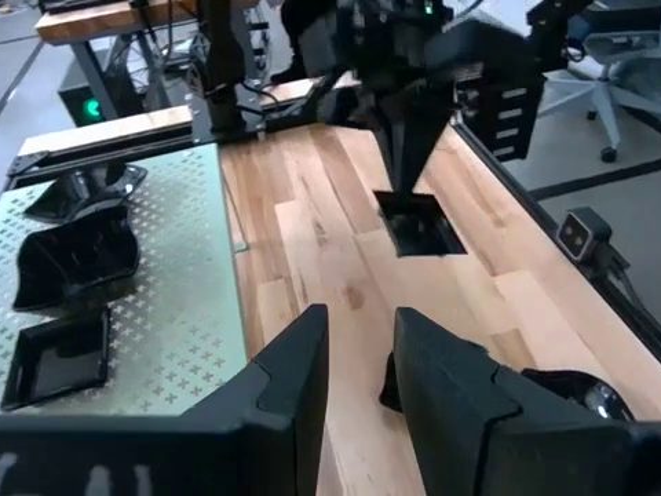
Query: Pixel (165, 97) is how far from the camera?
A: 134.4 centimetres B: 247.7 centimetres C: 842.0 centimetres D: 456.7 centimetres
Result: B: 247.7 centimetres
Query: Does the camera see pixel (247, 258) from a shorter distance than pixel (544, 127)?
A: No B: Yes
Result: B: Yes
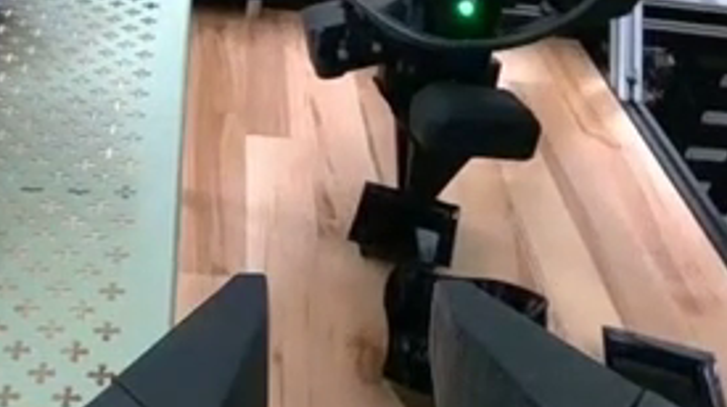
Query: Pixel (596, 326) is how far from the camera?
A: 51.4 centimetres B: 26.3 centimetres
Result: A: 51.4 centimetres
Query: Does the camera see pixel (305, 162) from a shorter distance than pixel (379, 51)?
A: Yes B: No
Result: B: No
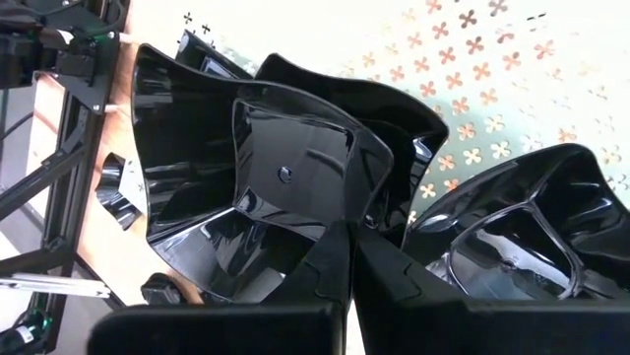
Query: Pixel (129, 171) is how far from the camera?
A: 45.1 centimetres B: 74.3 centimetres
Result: A: 45.1 centimetres
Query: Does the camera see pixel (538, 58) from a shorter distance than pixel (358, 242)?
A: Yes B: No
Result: B: No
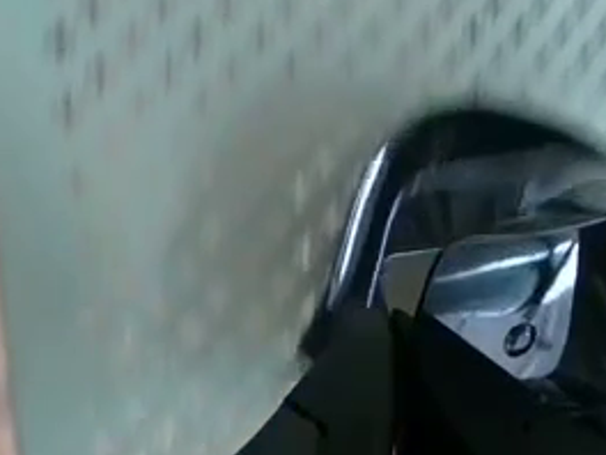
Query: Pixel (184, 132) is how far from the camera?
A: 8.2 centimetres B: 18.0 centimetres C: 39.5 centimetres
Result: B: 18.0 centimetres
